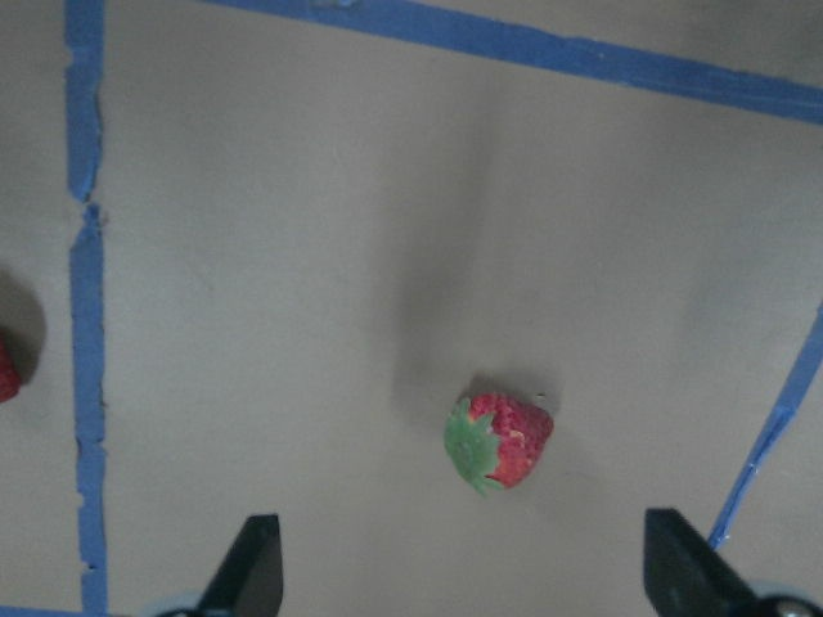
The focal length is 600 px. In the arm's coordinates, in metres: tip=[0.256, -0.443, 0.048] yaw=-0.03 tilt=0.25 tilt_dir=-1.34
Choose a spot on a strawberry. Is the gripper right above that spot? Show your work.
Strawberry: at (498, 433)
Spot straight below the gripper: (442, 443)
Gap right in the picture ≈ 0.016 m
Gap up in the picture ≈ 0.010 m
Picture right, in the arm's axes = (cos(yaw), sin(yaw)) = (cos(-0.03), sin(-0.03)) = (1.000, -0.030)
Picture up, in the arm's axes = (-sin(yaw), cos(yaw)) = (0.030, 1.000)
Move = gap right × picture right + gap up × picture up = 0.016 × (1.000, -0.030) + 0.010 × (0.030, 1.000) = (0.016, 0.010) m
Goal = tip + move = (0.256, -0.443) + (0.016, 0.010) = (0.272, -0.433) m
Length of the move = √(0.016² + 0.010²) = 0.019 m
Lined up (within 0.02 m)? 0.019 < 0.02, so yes
